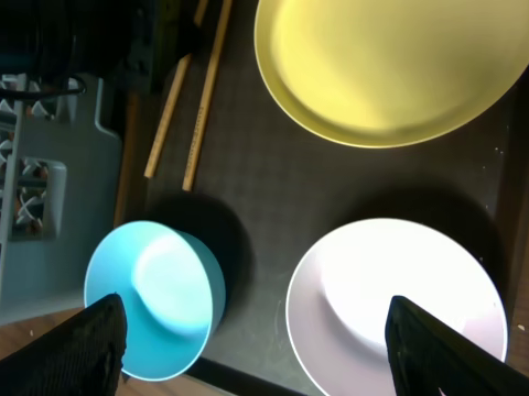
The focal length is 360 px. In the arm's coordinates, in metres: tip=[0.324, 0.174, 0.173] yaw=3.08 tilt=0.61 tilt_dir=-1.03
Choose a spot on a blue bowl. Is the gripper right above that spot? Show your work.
Blue bowl: pixel (152, 265)
Going straight down, the gripper lands at: (342, 260)
Offset right in the image ≈ -0.165 m
Offset up in the image ≈ -0.012 m
Image right, in the arm's axes = (cos(yaw), sin(yaw)) = (cos(3.08), sin(3.08)) = (-0.998, 0.062)
Image up, in the arm's axes = (-sin(yaw), cos(yaw)) = (-0.062, -0.998)
Move = offset right * image right + offset up * image up = -0.165 * (-0.998, 0.062) + (-0.012) * (-0.062, -0.998) = (0.165, 0.002) m
New position = tip + move = (0.324, 0.174) + (0.165, 0.002) = (0.489, 0.176) m
Length of the move = sqrt(0.165^2 + 0.002^2) = 0.165 m
Lined up (within 0.02 m)? 0.165 >= 0.02, so no
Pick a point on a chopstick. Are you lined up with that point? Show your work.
Chopstick: pixel (184, 62)
Going straight down, the gripper lands at: (342, 260)
Offset right in the image ≈ -0.135 m
Offset up in the image ≈ 0.167 m
Image right, in the arm's axes = (cos(yaw), sin(yaw)) = (cos(3.08), sin(3.08)) = (-0.998, 0.062)
Image up, in the arm's axes = (-sin(yaw), cos(yaw)) = (-0.062, -0.998)
Move = offset right * image right + offset up * image up = -0.135 * (-0.998, 0.062) + 0.167 * (-0.062, -0.998) = (0.124, -0.175) m
New position = tip + move = (0.324, 0.174) + (0.124, -0.175) = (0.448, -0.001) m
Length of the move = sqrt(0.124^2 + (-0.175)^2) = 0.214 m
Lined up (within 0.02 m)? 0.214 >= 0.02, so no
